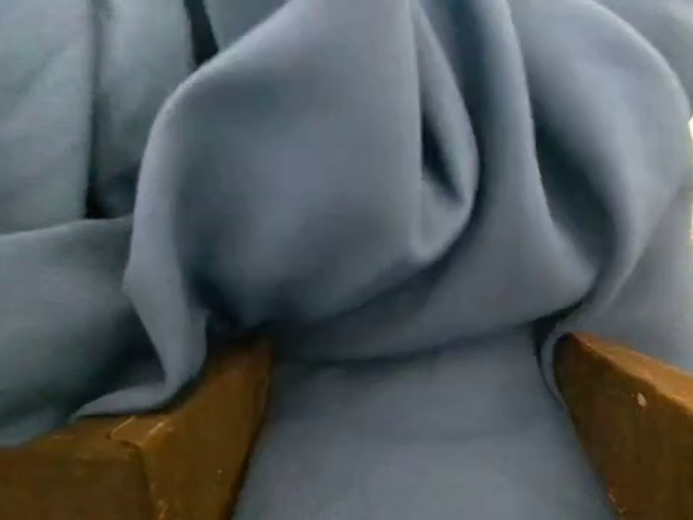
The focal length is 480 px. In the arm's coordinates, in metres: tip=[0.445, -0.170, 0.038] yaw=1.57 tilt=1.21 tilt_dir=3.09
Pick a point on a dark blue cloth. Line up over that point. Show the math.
Dark blue cloth: at (400, 310)
Spot straight below the gripper: (418, 355)
Error right in the picture ≈ -0.007 m
Error up in the picture ≈ -0.005 m, ignoring height (the point only appears above the landing spot because of the viewpoint)
Picture right, in the arm's axes = (cos(yaw), sin(yaw)) = (cos(1.57), sin(1.57)) = (0.001, 1.000)
Picture up, in the arm's axes = (-sin(yaw), cos(yaw)) = (-1.000, 0.001)
Move = error right × picture right + error up × picture up = -0.007 × (0.001, 1.000) + (-0.005) × (-1.000, 0.001) = (0.005, -0.007) m
New position = tip + move = (0.445, -0.170) + (0.005, -0.007) = (0.450, -0.177) m
Distance to move = √(0.005² + (-0.007)²) = 0.009 m
Lined up before the move (within 0.02 m)? 0.009 < 0.02, so yes
